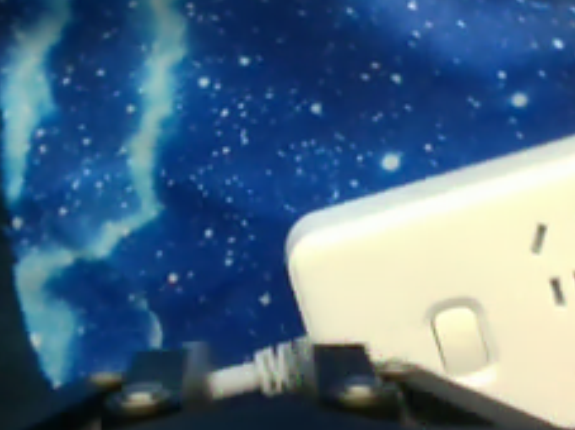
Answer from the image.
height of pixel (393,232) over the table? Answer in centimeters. Around 2.3 cm.
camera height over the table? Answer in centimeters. Around 30.4 cm.
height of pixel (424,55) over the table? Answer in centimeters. Around 0.0 cm.
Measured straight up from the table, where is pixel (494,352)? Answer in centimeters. Around 2.7 cm.
